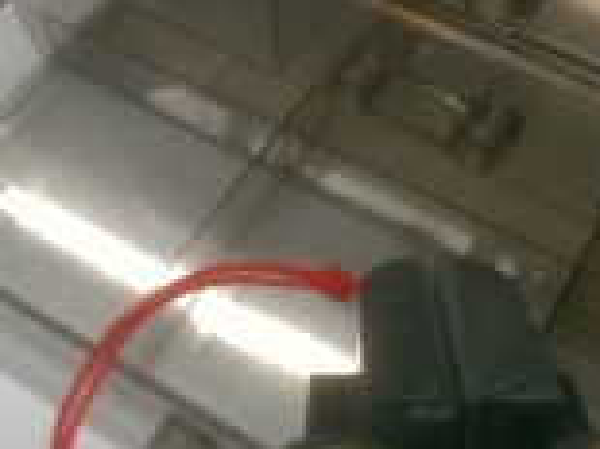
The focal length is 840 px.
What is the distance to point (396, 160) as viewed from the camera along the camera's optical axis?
7.84 inches

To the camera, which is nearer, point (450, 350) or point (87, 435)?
point (450, 350)

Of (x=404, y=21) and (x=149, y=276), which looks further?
(x=149, y=276)

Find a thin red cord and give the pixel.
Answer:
(87, 389)

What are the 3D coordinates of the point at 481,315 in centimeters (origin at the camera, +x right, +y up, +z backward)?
(2.0, -1.0, -9.1)

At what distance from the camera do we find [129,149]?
0.710 ft

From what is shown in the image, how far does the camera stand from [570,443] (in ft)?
0.232

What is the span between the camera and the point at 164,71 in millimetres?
220

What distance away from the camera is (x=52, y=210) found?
0.208 meters

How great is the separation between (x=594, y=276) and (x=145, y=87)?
122 millimetres

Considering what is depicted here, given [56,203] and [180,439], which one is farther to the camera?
[56,203]

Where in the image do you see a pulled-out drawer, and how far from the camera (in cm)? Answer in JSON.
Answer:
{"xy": [17, 187], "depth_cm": 21.3}

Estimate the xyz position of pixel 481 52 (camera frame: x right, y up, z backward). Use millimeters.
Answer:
(30, 28, -138)

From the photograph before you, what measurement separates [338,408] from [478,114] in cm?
7.5

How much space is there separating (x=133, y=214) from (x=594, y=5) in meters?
0.122

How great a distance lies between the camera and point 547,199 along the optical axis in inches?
6.14

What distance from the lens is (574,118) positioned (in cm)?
13.7

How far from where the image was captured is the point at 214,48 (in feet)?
0.691

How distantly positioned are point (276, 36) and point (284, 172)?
4.6 cm
